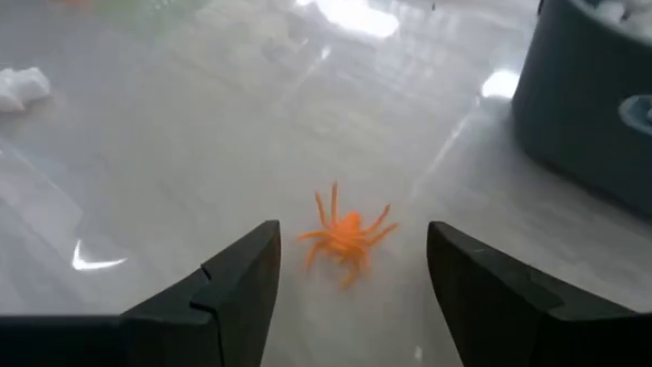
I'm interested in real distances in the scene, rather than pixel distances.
d(point (514, 230), point (253, 333)): 4in
camera depth of the orange spider at (341, 234): 5in
camera depth of point (455, 184): 5in
range to the blue-grey bin at (611, 95): 4in
point (240, 325) range from camera: 3in
